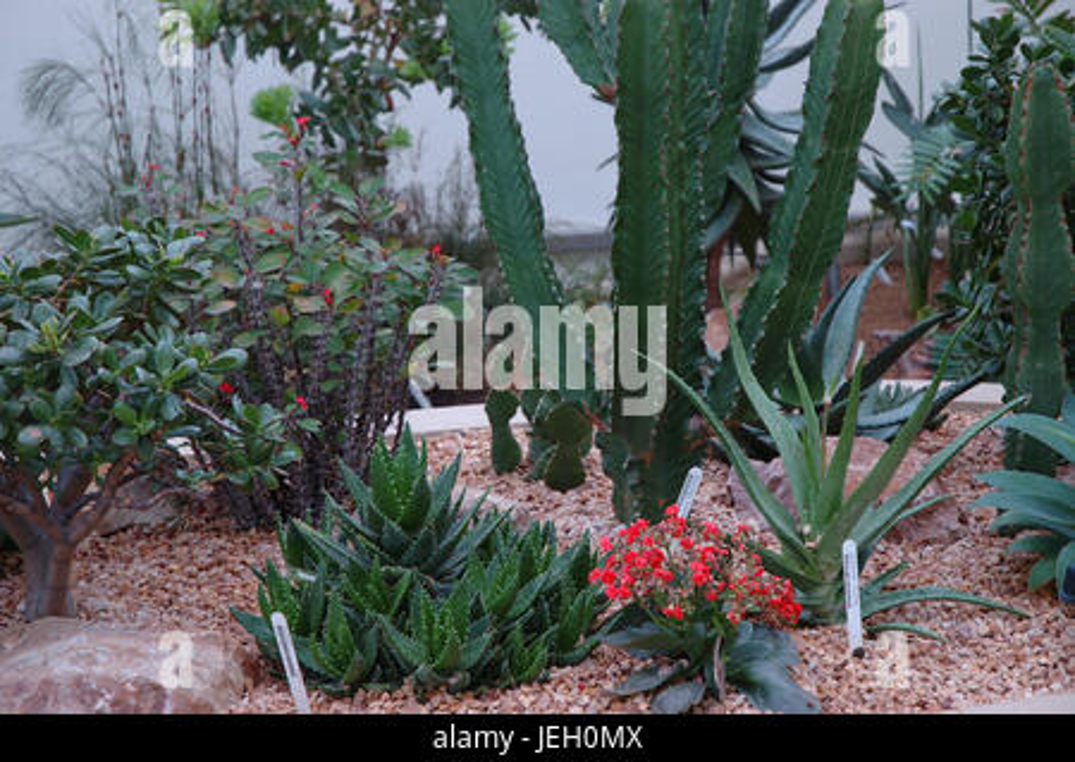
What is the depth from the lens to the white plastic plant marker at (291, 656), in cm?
171.9
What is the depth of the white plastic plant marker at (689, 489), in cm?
213.9
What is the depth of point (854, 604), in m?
1.89
